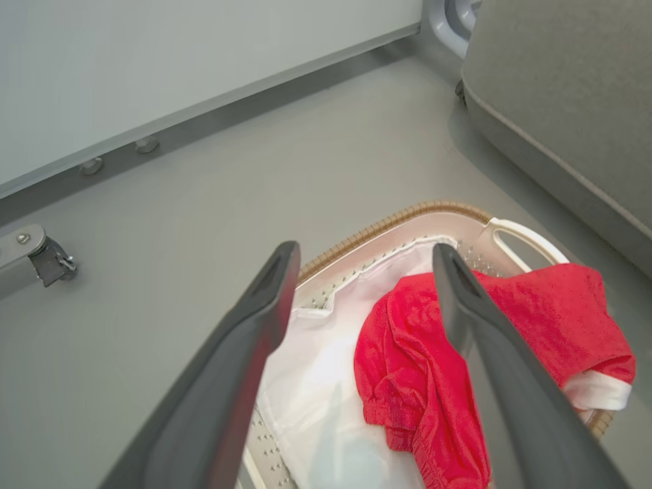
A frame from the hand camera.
With the spot at pixel 122,395 set to zero depth, the spot at pixel 34,157 sits at 2.7 inches.
Comparing the spot at pixel 559,22 and the spot at pixel 557,263, the more distant object is the spot at pixel 559,22.
The range from the camera to the spot at pixel 604,74 is 11.1 inches.
Between the spot at pixel 457,103 and the spot at pixel 45,377, the greater distance from the camera belongs to the spot at pixel 457,103.
The spot at pixel 457,103 lies at a distance from the spot at pixel 34,157 of about 27.0 inches.
Between the spot at pixel 604,74 and the spot at pixel 559,22, the distance is 2.8 inches.
